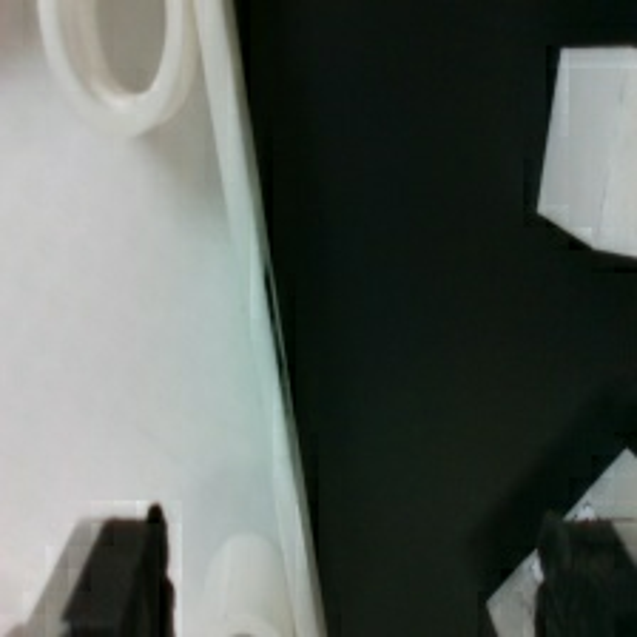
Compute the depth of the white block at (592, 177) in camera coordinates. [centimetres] 12.8
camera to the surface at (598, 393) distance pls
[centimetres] 16.5
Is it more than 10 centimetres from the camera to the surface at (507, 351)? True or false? true
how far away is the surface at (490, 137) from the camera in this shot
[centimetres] 14.6
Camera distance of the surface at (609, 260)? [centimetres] 15.6
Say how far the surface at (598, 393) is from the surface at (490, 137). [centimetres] 7.0
